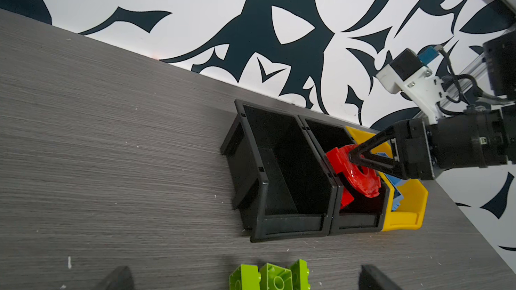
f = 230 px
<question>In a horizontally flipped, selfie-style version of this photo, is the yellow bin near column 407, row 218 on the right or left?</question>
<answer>left</answer>
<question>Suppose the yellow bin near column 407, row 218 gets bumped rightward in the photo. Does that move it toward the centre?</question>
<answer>no</answer>
